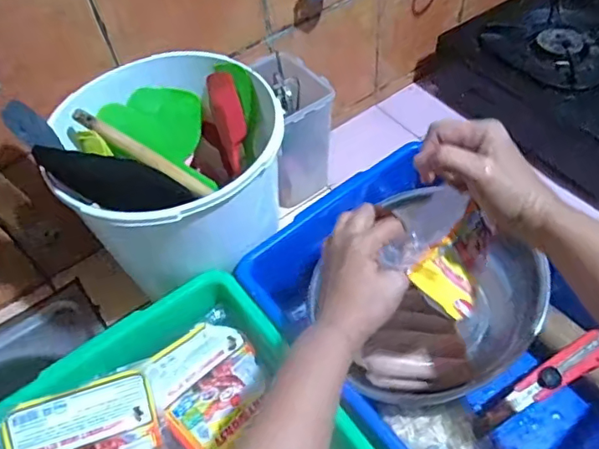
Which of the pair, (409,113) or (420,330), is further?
(409,113)

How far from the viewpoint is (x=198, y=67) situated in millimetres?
647

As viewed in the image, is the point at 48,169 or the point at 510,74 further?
the point at 510,74

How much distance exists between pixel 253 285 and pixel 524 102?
570 mm

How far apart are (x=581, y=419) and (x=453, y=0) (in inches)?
27.44

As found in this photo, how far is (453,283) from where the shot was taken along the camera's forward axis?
18.24 inches

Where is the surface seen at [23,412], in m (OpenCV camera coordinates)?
(-0.233, 0.159, 0.457)

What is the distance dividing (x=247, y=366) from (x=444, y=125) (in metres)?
0.316

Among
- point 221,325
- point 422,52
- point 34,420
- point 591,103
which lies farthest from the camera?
point 422,52

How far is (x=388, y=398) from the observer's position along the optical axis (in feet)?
1.793

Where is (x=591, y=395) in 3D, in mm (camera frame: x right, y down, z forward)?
(329, 193, 588)

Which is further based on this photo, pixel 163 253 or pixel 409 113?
pixel 409 113

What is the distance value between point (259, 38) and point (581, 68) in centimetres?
50.6

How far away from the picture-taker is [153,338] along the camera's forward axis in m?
0.561

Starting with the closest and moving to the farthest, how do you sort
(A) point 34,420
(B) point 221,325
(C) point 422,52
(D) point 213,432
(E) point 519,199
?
(E) point 519,199
(A) point 34,420
(D) point 213,432
(B) point 221,325
(C) point 422,52

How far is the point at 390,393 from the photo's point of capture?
0.548m

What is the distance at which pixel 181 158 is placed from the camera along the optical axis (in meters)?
0.681

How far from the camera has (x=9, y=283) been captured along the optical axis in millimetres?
710

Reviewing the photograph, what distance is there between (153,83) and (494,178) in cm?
42.5

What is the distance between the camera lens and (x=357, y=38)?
2.708 feet

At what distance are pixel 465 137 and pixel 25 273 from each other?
586 mm

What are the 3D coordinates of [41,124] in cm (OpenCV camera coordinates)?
(-26.5, -10.3, 55.4)

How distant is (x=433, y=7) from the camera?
2.949 feet
